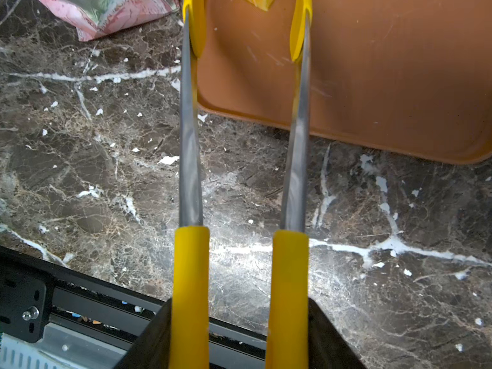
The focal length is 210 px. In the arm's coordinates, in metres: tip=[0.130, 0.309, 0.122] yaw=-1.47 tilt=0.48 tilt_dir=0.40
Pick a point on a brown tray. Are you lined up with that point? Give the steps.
Brown tray: pixel (423, 57)
Spot straight below the gripper: (256, 239)
Gap right in the picture ≈ 0.138 m
Gap up in the picture ≈ 0.151 m
Picture right, in the arm's axes = (cos(yaw), sin(yaw)) = (cos(-1.47), sin(-1.47)) = (0.101, -0.995)
Picture up, in the arm's axes = (-sin(yaw), cos(yaw)) = (0.995, 0.101)
Move = gap right · picture right + gap up · picture up = 0.138 · (0.101, -0.995) + 0.151 · (0.995, 0.101) = (0.164, -0.122) m
Target = tip + move = (0.130, 0.309) + (0.164, -0.122) = (0.294, 0.187) m
Distance to move = √(0.164² + (-0.122)²) = 0.204 m
Lined up (within 0.02 m)? 0.204 ≥ 0.02, so no
